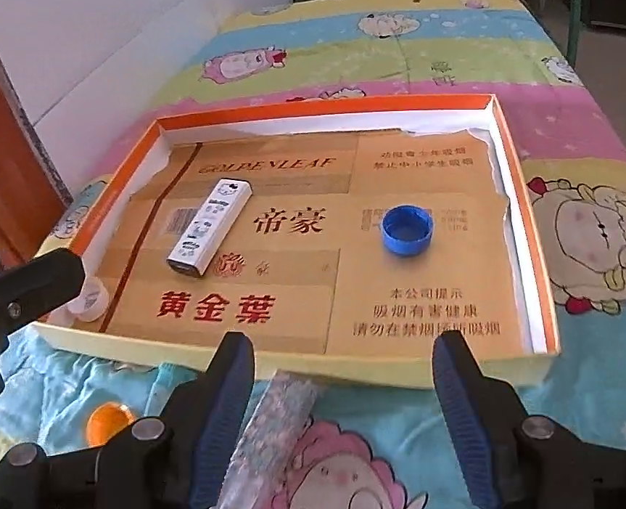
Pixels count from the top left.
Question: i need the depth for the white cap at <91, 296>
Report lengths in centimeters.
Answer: 28cm

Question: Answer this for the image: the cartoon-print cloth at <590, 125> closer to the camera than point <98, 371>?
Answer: no

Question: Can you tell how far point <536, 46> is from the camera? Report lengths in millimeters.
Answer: 444mm

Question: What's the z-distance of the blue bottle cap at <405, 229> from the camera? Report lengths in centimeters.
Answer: 27cm

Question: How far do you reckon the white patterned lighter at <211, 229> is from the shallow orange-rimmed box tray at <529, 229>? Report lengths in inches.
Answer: 8in

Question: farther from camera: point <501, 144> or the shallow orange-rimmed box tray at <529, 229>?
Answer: point <501, 144>

